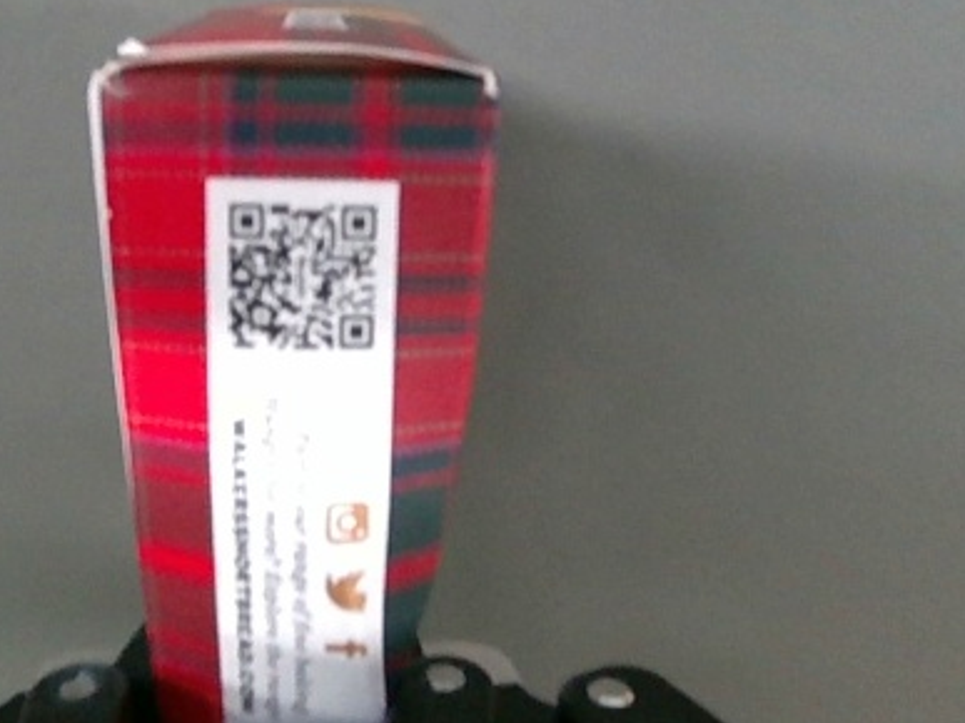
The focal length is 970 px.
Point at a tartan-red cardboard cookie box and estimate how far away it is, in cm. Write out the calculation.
Pixel: (307, 397)
Opposite edges: (120, 410), (465, 410)
Apparent size = 465 - 120 = 345 px
Actual size ≈ 3.8 cm
Depth = focal length × actual size / apparent size = 970 × 3.8 / 345 = 10.7 cm
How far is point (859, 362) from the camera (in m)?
0.315
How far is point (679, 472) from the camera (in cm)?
33.2
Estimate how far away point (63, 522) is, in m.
0.344
